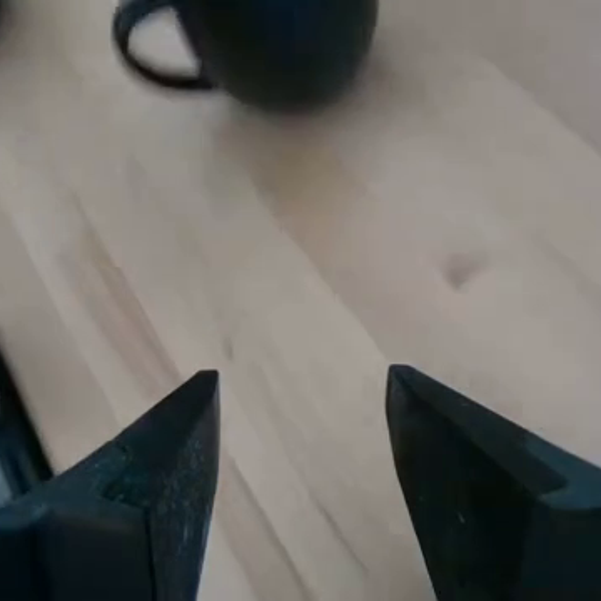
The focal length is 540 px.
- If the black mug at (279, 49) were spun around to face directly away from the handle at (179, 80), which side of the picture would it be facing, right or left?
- right
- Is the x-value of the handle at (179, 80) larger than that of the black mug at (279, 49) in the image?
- no
